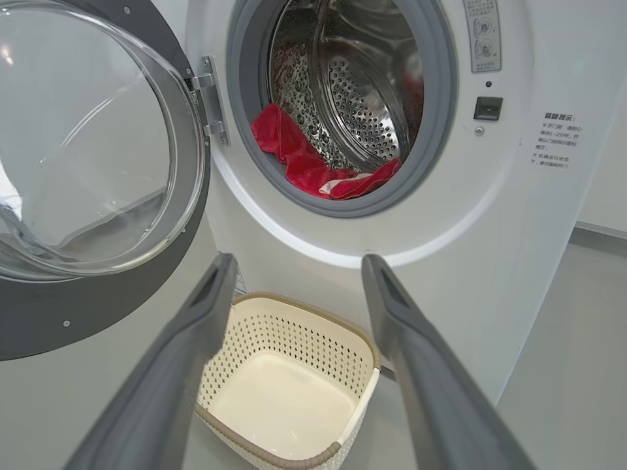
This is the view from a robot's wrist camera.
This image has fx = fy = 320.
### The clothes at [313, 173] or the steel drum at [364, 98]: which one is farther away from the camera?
The steel drum.

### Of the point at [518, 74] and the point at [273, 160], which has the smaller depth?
The point at [518, 74].

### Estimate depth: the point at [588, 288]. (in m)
0.724 m.

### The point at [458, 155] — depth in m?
0.360 m.

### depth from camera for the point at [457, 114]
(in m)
0.346 m.

